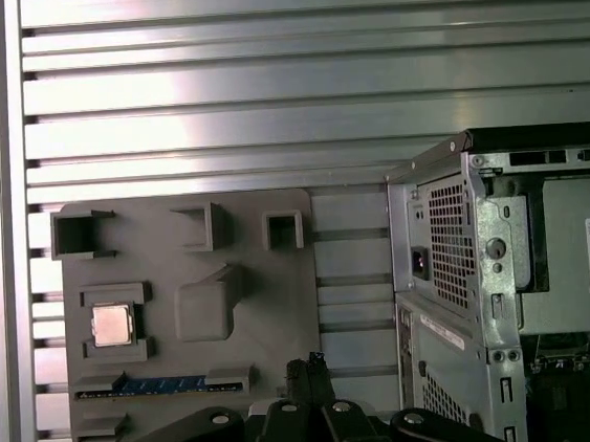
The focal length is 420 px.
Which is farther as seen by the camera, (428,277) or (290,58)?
(290,58)

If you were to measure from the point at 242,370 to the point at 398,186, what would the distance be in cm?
20.4

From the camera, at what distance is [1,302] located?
1.177 feet

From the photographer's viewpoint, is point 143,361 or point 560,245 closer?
point 560,245

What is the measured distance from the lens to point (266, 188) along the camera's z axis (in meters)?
0.36

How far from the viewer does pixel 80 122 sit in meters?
0.36

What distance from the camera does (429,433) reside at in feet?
0.33

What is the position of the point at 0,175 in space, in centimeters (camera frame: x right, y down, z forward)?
(-26.5, -4.1, 36.1)

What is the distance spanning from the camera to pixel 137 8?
0.36 metres

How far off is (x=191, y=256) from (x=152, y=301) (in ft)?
0.17

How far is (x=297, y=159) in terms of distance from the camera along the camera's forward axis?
365 mm

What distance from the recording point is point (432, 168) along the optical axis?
0.840 feet

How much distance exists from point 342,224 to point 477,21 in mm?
220

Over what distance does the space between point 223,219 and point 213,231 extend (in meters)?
0.03

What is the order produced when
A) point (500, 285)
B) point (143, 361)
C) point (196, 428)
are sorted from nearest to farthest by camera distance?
point (196, 428)
point (500, 285)
point (143, 361)

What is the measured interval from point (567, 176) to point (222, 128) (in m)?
0.26

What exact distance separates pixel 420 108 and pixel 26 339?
1.329ft

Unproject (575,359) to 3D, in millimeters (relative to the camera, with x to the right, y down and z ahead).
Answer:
(231, 114, 345)

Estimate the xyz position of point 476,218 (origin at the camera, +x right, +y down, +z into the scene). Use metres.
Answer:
(0.084, -0.001, 0.194)

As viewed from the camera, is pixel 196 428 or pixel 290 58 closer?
pixel 196 428

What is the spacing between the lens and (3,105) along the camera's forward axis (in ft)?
1.19

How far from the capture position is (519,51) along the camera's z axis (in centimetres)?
37.0

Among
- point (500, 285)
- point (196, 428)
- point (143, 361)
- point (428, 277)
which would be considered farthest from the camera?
point (143, 361)
